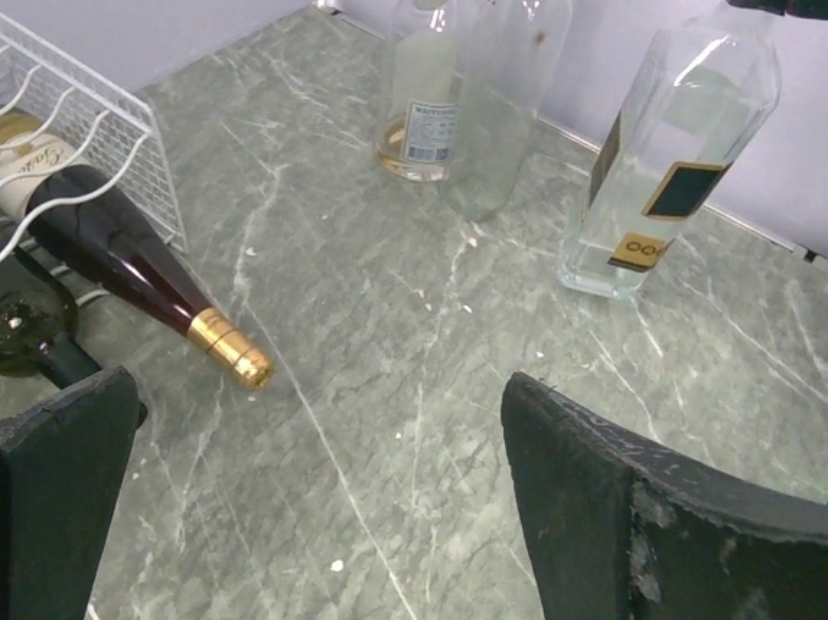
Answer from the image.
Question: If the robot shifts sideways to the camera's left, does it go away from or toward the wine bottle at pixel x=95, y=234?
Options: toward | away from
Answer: toward

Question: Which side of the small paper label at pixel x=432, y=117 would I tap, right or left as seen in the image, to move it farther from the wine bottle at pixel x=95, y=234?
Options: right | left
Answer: left

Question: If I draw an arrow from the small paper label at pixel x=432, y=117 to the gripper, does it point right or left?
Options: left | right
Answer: left

